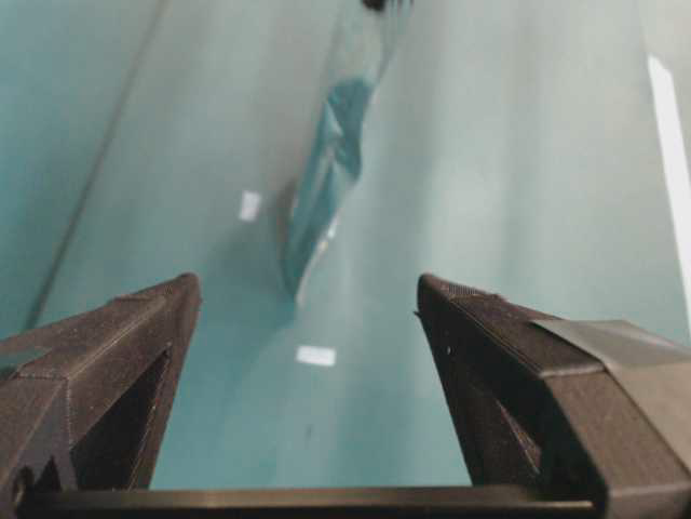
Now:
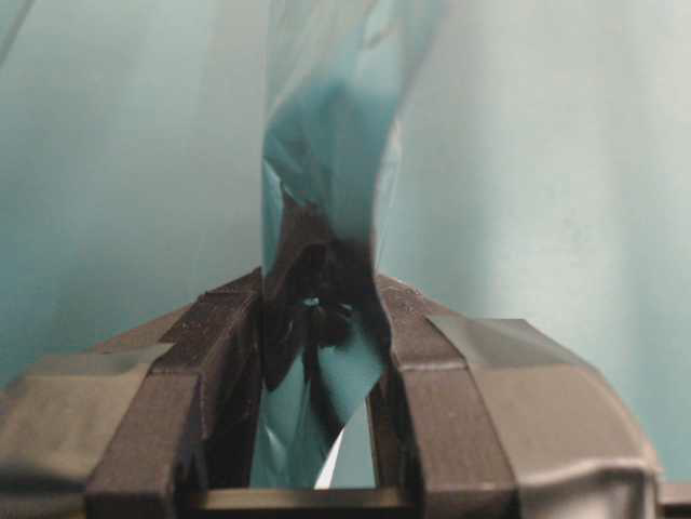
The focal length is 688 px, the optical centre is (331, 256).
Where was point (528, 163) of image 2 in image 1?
[462, 169]
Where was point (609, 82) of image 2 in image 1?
[512, 133]
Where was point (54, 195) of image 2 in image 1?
[225, 157]
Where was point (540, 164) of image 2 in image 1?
[468, 171]
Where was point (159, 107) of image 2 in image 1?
[276, 121]
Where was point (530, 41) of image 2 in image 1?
[473, 107]
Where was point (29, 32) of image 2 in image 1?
[209, 75]
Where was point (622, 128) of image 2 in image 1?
[515, 157]
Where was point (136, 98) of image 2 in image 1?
[265, 115]
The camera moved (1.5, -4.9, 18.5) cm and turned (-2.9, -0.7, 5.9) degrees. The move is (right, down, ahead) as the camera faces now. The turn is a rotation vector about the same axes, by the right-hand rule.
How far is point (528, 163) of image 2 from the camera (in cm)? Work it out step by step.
Same point in image 1: (462, 169)
Lens distortion: small
With the camera's turn undone = (462, 169) rotated by (2.9, 0.7, -5.9) degrees = (460, 120)
Parallax in x = 460 - 528 = -68 px
Pixels from centre = 460 - 331 = 129 px
Depth = (focal length × move right - pixels from centre × move ahead) / parallax = (688 × 1.5 - 129 × 18.5) / (-68) = (1032 - 2386.5) / (-68) = -1354.5 / (-68) = 19.9 cm
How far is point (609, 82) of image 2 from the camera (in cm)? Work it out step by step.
Same point in image 1: (512, 133)
Lens distortion: small
With the camera's turn undone = (512, 133) rotated by (2.9, 0.7, -5.9) degrees = (507, 78)
Parallax in x = 507 - 609 = -102 px
Pixels from centre = 507 - 331 = 176 px
Depth = (focal length × move right - pixels from centre × move ahead) / parallax = (688 × 1.5 - 176 × 18.5) / (-102) = (1032 - 3256) / (-102) = -2224 / (-102) = 21.8 cm
